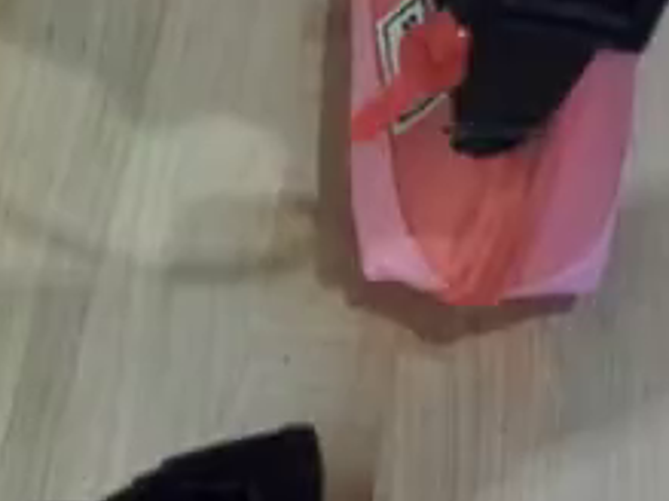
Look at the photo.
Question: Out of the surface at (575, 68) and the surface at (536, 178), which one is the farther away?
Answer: the surface at (536, 178)

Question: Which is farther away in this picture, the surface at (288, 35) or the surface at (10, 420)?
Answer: the surface at (288, 35)

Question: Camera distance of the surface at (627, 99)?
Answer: 30.7 cm

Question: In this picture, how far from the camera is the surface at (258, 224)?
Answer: 34.6 cm

